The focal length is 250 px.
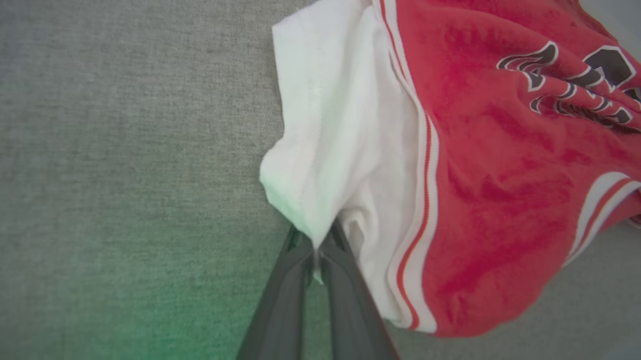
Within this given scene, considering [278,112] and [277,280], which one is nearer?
[277,280]

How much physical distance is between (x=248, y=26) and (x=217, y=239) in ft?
0.30

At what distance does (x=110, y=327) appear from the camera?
0.08 m

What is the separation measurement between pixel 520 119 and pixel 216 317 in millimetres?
168

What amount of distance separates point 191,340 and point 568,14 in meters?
0.28

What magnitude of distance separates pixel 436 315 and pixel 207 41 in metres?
0.15

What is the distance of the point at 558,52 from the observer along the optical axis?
0.14 metres

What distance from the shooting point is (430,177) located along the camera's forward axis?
0.361ft

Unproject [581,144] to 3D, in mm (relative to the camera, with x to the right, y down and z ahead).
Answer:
(155, -17, 138)

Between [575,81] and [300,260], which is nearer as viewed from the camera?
[300,260]

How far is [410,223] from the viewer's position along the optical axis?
0.11m

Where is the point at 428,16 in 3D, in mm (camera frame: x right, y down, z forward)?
(55, -77, 120)

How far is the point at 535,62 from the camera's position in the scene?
0.452ft

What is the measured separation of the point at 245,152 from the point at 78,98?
0.06m

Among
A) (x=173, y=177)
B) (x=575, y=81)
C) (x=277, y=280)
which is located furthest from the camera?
(x=575, y=81)

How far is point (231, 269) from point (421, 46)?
13.1 cm

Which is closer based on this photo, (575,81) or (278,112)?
(278,112)

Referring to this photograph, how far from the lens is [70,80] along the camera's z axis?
0.08 meters

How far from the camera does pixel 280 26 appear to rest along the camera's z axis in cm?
10.3

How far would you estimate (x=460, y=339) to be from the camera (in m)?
0.11

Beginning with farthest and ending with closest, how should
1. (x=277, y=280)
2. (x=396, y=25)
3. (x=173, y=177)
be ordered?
(x=396, y=25) → (x=173, y=177) → (x=277, y=280)

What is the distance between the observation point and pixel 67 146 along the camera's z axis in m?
0.08

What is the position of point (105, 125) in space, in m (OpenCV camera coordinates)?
(-0.075, -0.017, 0.085)
